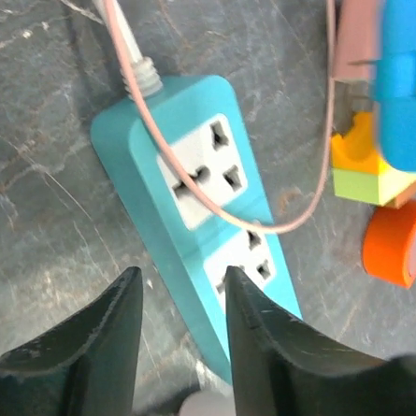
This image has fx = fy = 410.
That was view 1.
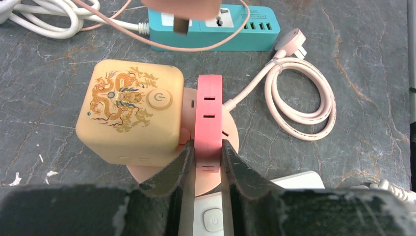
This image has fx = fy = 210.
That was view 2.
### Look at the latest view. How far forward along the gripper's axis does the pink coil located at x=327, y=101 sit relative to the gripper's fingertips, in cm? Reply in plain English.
Estimated 9.3 cm.

